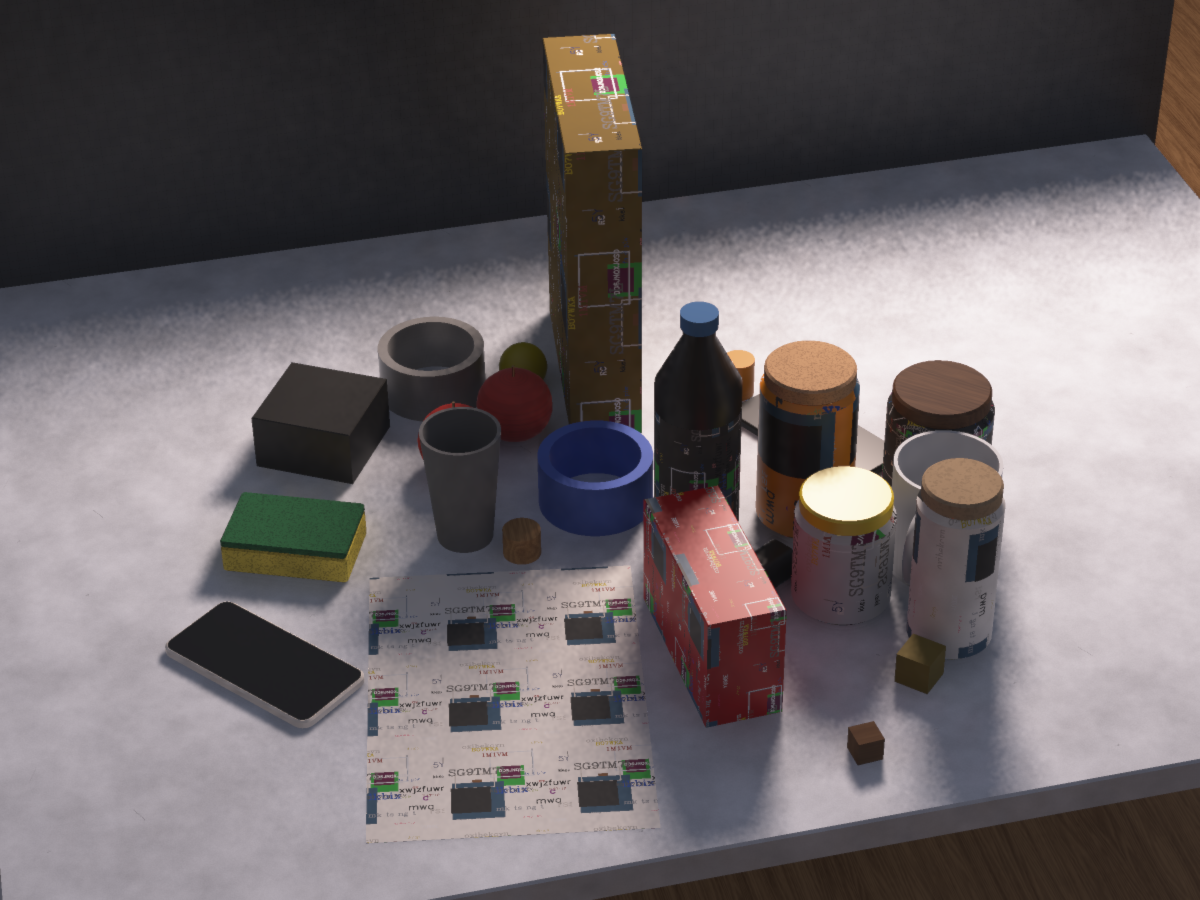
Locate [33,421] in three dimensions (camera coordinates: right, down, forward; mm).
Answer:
(-494, -25, 2243)

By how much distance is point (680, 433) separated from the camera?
6.590 feet

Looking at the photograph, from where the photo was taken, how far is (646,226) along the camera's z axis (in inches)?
98.10

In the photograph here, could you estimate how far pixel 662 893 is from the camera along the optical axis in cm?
265.9

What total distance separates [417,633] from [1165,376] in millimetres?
729

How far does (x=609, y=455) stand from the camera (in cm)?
216.1

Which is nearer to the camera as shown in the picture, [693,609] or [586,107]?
[693,609]

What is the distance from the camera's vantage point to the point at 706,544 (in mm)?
1935

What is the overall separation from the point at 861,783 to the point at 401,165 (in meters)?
0.854

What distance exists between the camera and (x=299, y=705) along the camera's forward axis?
193.3 cm

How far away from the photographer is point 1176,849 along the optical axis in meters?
2.703

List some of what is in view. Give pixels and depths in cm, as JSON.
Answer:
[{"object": "cylinder", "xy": [521, 541], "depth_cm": 206.3}]

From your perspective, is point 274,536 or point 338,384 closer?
point 274,536

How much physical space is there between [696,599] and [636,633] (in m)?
0.135

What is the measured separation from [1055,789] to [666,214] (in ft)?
2.762

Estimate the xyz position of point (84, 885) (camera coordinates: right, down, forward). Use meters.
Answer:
(-0.360, 0.304, 1.798)

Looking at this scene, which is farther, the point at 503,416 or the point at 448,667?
the point at 503,416

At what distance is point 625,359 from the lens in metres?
2.172
